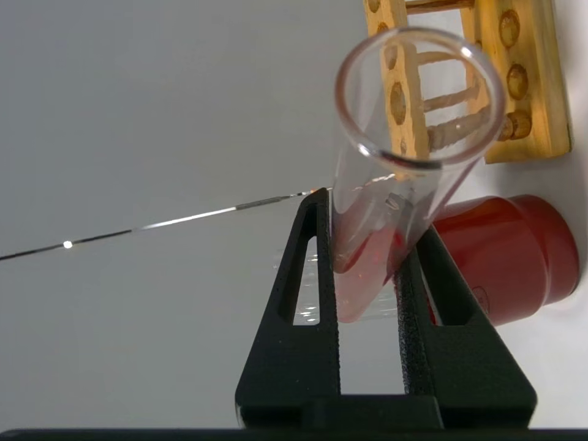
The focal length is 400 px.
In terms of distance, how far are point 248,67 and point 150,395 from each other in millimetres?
357

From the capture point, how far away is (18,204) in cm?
40.0

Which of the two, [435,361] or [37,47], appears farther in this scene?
[37,47]

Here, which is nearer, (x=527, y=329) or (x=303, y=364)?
(x=303, y=364)

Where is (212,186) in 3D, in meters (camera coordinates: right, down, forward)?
(-0.082, -0.035, 0.410)

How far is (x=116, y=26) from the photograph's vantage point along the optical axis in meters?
0.387

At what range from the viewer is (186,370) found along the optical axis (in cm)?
43.0

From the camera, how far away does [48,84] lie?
38.8 centimetres

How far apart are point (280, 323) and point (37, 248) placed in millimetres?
407

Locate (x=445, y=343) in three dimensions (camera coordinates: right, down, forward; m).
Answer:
(0.030, 0.024, 0.075)

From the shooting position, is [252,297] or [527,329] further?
[252,297]

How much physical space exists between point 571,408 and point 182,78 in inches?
16.69

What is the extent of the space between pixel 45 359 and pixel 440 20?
490 mm

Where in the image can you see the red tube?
(393,202)

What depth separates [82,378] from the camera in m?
0.425

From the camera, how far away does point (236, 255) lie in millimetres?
419

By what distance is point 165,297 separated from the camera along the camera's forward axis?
0.420m

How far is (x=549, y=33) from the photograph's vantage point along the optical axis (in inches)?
7.59
